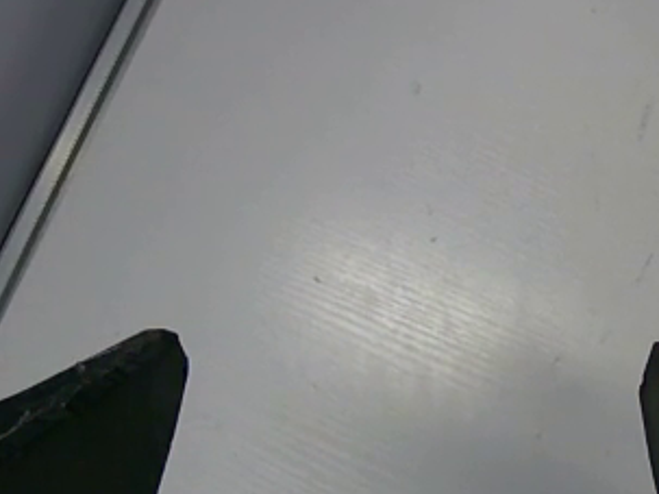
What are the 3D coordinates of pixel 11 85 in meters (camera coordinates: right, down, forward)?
(-0.175, -0.090, 0.502)

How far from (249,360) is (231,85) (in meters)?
0.148

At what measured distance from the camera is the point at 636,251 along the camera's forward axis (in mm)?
419

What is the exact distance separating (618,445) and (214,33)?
307 millimetres

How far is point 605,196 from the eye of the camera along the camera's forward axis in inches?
16.80

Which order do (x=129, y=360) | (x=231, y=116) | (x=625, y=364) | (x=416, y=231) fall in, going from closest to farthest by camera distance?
1. (x=129, y=360)
2. (x=625, y=364)
3. (x=416, y=231)
4. (x=231, y=116)

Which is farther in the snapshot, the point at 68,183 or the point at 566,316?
the point at 68,183

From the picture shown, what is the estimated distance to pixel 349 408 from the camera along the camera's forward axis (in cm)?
43.8

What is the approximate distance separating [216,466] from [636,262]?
239 mm

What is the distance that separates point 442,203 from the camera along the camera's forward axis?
0.444 m

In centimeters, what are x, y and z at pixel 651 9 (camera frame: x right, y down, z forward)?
(17.0, -12.6, 43.6)

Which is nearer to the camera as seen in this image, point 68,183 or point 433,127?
point 433,127

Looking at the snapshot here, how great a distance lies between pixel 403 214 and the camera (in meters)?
0.447

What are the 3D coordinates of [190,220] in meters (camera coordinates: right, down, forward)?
(-0.073, -0.014, 0.470)

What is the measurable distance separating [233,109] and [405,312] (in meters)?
0.145

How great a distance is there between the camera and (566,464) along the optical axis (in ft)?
1.351

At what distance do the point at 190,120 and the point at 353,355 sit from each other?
0.156 meters

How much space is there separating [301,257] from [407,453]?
115mm

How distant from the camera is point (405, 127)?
0.454 metres

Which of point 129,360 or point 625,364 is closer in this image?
point 129,360

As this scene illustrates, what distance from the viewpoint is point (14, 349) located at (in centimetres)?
48.0

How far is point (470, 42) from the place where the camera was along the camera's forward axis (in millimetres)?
453

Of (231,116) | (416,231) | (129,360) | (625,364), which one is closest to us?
(129,360)
